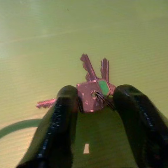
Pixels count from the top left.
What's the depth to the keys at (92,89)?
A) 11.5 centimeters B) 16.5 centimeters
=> A) 11.5 centimeters
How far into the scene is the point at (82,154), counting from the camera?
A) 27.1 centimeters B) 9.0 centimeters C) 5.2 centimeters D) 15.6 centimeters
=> B) 9.0 centimeters
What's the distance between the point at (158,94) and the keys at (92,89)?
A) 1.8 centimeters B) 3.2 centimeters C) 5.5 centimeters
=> C) 5.5 centimeters
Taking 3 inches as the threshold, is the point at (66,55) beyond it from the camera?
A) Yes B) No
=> A) Yes
